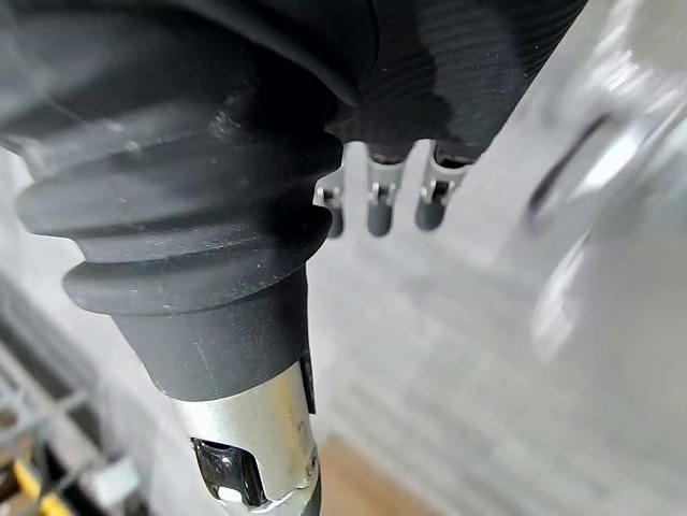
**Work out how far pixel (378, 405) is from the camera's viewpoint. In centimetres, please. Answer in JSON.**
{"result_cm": 78.5}

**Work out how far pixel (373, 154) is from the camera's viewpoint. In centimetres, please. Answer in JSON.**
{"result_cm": 16.0}

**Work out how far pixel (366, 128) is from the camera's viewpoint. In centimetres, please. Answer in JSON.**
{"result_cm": 11.2}

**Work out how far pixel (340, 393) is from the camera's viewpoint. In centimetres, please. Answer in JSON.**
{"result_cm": 82.1}

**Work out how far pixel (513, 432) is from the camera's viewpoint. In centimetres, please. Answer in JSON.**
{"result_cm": 65.6}

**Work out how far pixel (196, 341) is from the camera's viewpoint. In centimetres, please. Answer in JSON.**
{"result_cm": 6.9}

